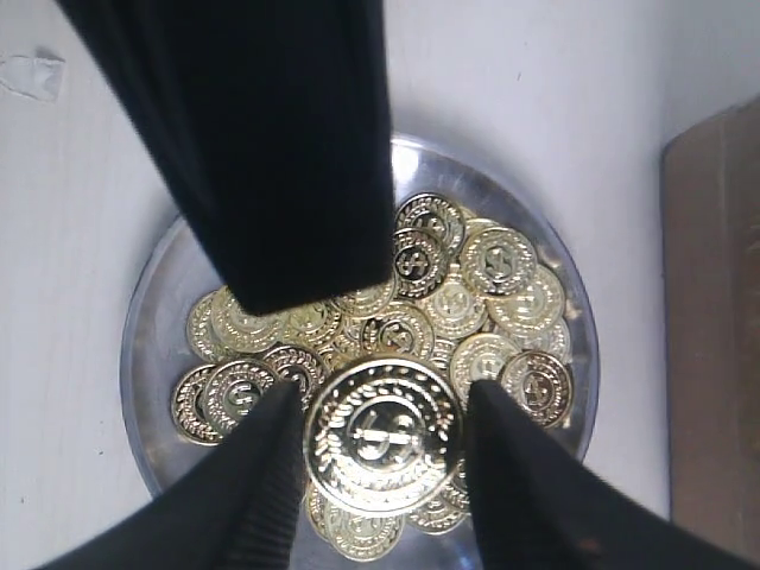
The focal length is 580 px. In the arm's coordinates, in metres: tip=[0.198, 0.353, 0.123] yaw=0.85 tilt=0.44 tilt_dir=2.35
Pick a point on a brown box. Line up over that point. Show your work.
Brown box: pixel (713, 344)
Where the gripper would land: (385, 425)
Error right in the picture ~ 0.136 m
Error up in the picture ~ 0.013 m
Picture right, in the arm's axes = (cos(yaw), sin(yaw)) = (cos(0.85), sin(0.85)) = (0.660, 0.751)
Picture up, in the arm's axes = (-sin(yaw), cos(yaw)) = (-0.751, 0.660)
Move = error right * picture right + error up * picture up = 0.136 * (0.660, 0.751) + 0.013 * (-0.751, 0.660) = (0.080, 0.111) m
New position = tip + move = (0.198, 0.353) + (0.080, 0.111) = (0.278, 0.464) m
Length of the move = sqrt(0.080**2 + 0.111**2) = 0.137 m
Already lined up (within 0.02 m)? 0.137 >= 0.02, so no
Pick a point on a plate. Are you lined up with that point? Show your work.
Plate: pixel (145, 356)
Where the gripper would land: (385, 425)
Error right in the picture ~ -0.093 m
Error up in the picture ~ 0.002 m
Picture right, in the arm's axes = (cos(yaw), sin(yaw)) = (cos(0.85), sin(0.85)) = (0.660, 0.751)
Picture up, in the arm's axes = (-sin(yaw), cos(yaw)) = (-0.751, 0.660)
Move = error right * picture right + error up * picture up = -0.093 * (0.660, 0.751) + 0.002 * (-0.751, 0.660) = (-0.063, -0.069) m
New position = tip + move = (0.198, 0.353) + (-0.063, -0.069) = (0.135, 0.284) m
Length of the move = sqrt((-0.063)**2 + (-0.069)**2) = 0.093 m
Lined up (within 0.02 m)? 0.093 >= 0.02, so no
